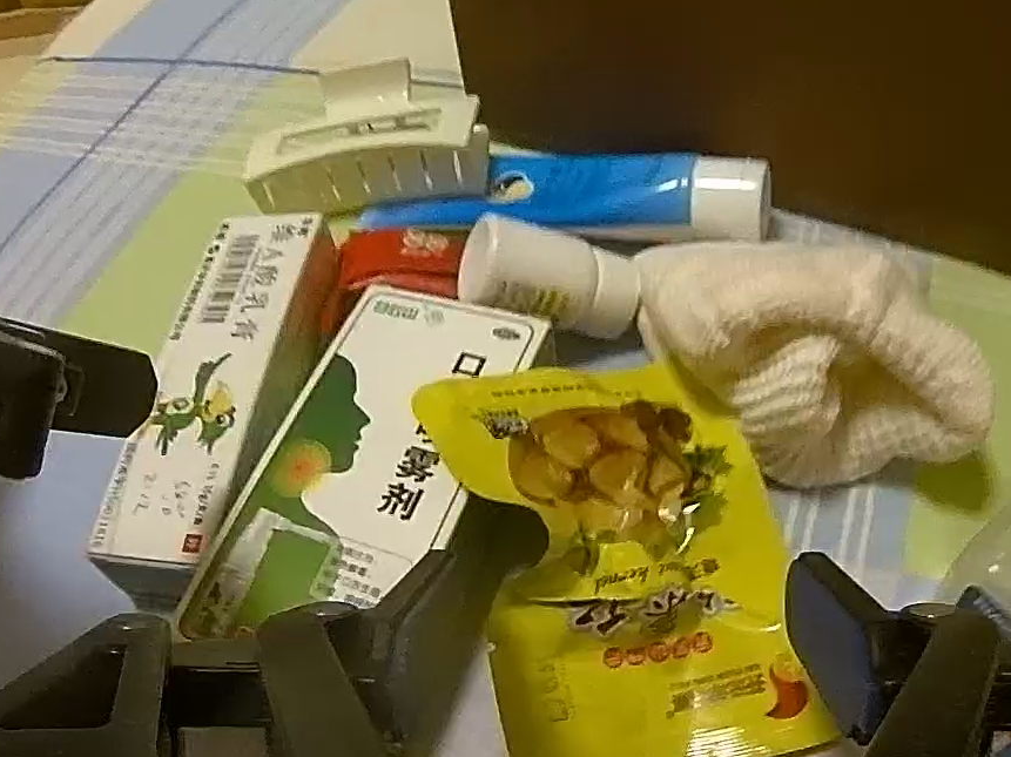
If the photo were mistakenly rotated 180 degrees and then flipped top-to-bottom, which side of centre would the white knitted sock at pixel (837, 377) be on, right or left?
left
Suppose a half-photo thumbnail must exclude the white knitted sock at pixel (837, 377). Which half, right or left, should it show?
left
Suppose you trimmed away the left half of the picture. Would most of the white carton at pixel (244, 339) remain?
no
